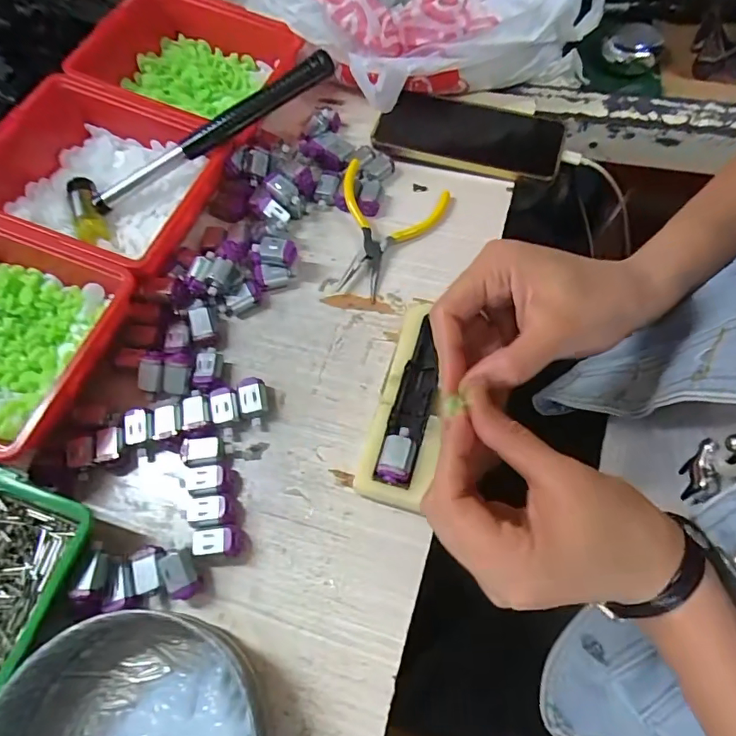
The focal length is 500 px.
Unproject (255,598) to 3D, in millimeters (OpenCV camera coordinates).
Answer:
(-67, 137, 298)

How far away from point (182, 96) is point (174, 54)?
64 mm

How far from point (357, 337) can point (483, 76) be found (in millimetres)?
291

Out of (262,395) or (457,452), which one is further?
(262,395)

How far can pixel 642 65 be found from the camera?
518 mm

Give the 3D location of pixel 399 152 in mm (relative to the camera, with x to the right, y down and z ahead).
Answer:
(28, -192, 445)

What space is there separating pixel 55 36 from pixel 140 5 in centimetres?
10.0

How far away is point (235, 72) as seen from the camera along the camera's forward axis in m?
0.49

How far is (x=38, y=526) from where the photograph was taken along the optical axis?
0.30m

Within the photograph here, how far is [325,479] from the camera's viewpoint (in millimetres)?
327

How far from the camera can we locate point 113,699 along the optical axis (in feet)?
0.92

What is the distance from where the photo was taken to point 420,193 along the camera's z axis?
43.4 cm

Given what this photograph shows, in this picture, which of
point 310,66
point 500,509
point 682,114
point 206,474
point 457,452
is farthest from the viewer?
point 682,114

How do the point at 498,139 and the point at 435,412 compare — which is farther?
the point at 498,139

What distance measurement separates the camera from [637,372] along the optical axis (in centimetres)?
32.5

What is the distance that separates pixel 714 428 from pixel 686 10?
1.753ft

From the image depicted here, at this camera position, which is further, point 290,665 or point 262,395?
point 262,395

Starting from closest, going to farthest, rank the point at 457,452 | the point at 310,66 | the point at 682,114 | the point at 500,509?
the point at 457,452
the point at 500,509
the point at 310,66
the point at 682,114

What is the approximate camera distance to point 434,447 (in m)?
0.30

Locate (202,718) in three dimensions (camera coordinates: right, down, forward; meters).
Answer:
(-0.087, 0.186, 0.265)

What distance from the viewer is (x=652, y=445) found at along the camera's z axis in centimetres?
29.2

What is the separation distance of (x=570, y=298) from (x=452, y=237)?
0.604ft

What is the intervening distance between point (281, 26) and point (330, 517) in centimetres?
44.2
